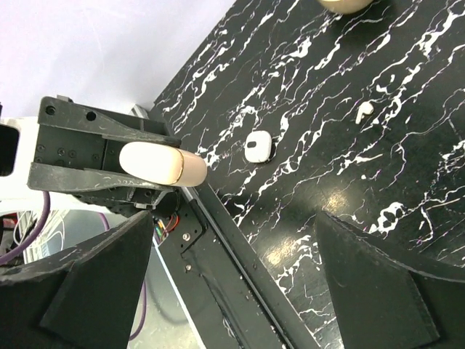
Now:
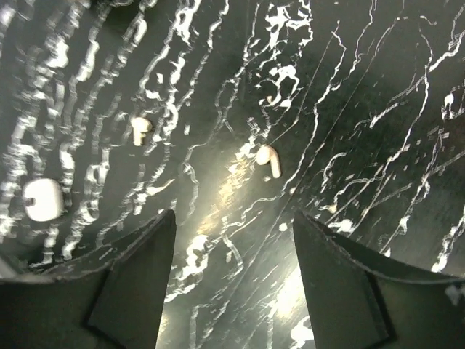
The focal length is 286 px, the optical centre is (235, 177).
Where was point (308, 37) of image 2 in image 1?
out of view
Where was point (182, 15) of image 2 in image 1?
[428, 36]
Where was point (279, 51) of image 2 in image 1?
out of view
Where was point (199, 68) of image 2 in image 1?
[433, 76]
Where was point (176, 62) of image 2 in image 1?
[412, 69]
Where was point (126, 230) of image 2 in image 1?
[321, 185]
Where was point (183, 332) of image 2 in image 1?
hidden
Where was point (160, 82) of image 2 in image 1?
[391, 81]
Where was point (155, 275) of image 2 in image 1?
on the gripper
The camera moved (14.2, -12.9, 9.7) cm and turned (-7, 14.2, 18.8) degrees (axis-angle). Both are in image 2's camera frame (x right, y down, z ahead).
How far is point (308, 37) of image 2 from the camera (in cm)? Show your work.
Match in image 1: out of view, so can't triangulate
Depth by eye ≈ 26.3 cm
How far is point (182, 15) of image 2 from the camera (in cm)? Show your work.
Match in image 1: (428, 36)
Lens distortion: small
Without the rotation = (428, 36) rotated by (7, -14.2, -18.8) degrees = (293, -35)
Shift in x = 293 - 182 = 111 px
Pixels from centre = 293 - 235 = 58 px
Depth = (focal length × move right - pixels from centre × move ahead) / shift = (286 × 14.2 - 58 × 9.7) / 111 = (4061.2 - 562.6) / 111 = 3498.6 / 111 = 31.5 cm
